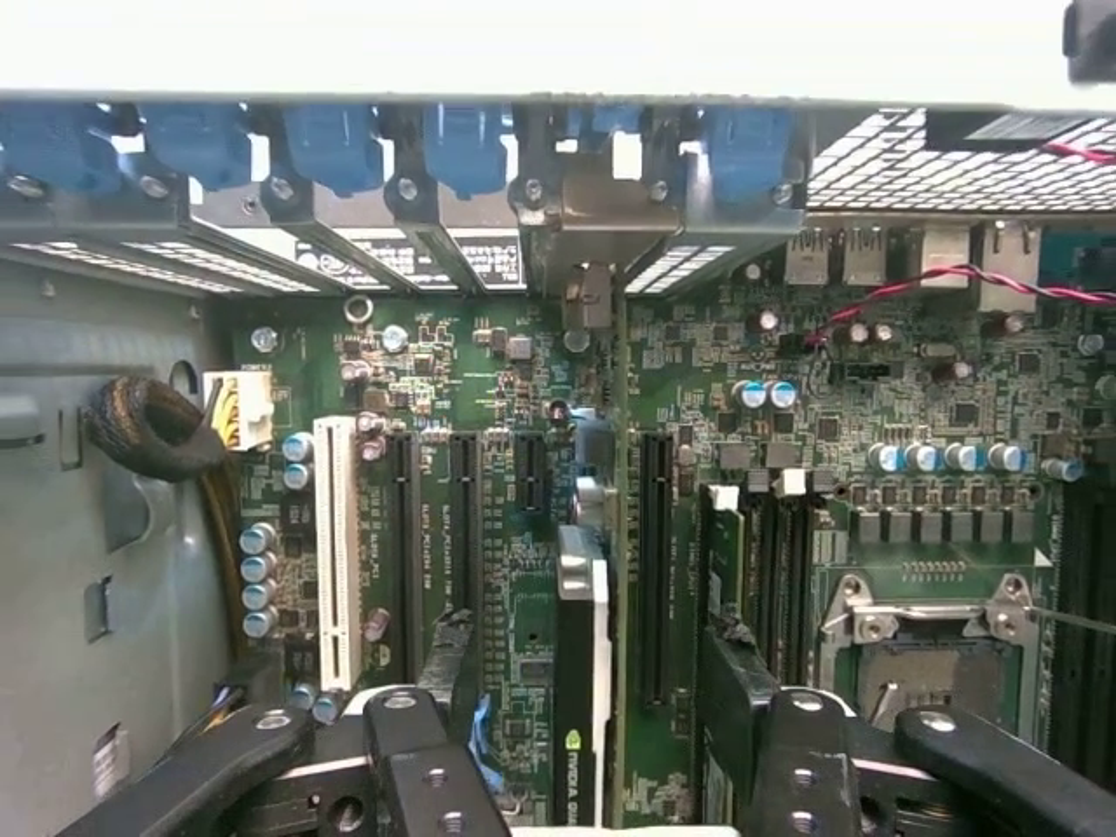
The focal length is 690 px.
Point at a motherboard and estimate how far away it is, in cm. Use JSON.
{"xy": [839, 487], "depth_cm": 22.8}
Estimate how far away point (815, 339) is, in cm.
20.5
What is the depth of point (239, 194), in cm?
11.4
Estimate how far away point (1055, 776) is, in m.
0.082
